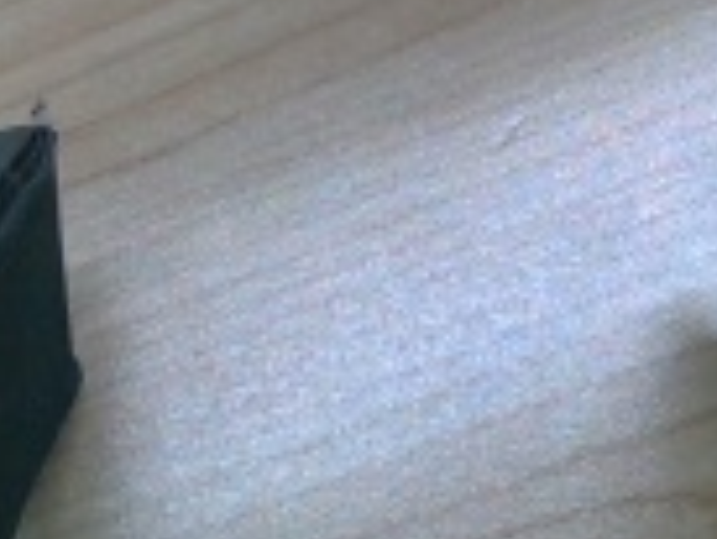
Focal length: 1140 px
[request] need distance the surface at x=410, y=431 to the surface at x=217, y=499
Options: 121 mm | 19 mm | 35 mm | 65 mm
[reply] 19 mm
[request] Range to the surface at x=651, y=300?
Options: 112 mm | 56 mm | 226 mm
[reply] 112 mm
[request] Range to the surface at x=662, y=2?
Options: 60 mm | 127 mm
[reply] 127 mm
